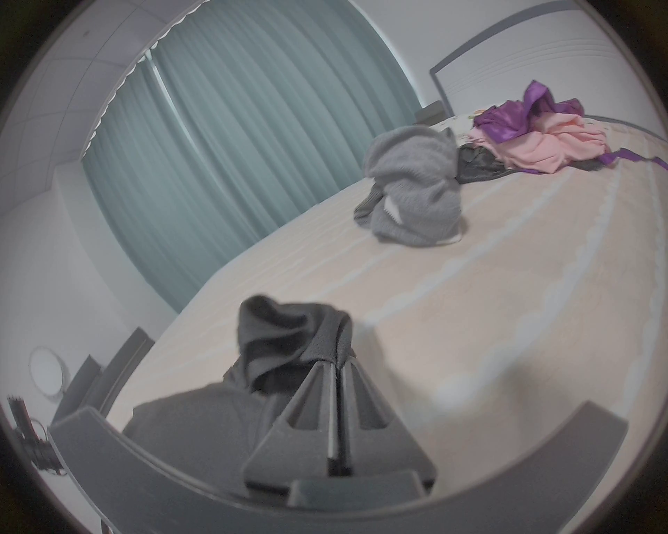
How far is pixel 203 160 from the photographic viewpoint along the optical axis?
1113mm

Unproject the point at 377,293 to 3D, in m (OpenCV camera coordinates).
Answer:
(0.040, 0.024, 0.160)

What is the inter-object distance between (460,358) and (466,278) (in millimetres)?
65

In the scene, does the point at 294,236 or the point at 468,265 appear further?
the point at 294,236

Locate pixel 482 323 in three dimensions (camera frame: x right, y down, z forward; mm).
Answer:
(90, 34, 87)

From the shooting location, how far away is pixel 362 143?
1.16 m

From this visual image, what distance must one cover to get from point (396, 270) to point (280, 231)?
2.766 feet

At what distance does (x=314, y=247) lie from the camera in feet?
1.21

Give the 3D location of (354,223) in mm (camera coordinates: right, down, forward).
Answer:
(43, -90, 360)

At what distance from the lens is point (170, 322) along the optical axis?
1.68 m

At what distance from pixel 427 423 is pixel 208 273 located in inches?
78.72

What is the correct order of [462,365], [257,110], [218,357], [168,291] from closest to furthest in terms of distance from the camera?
[462,365], [218,357], [257,110], [168,291]

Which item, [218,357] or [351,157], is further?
[351,157]

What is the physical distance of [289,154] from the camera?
1169mm

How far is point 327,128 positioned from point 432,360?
146.2 centimetres

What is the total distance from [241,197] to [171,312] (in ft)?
5.77

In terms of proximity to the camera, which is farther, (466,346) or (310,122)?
(310,122)

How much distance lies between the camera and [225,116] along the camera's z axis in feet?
3.21

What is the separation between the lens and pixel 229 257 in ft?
4.97

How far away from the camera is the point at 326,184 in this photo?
1.29 meters

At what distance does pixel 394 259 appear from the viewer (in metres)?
0.19

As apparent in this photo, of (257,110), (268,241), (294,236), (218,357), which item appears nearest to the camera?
(218,357)

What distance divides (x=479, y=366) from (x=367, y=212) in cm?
29.0
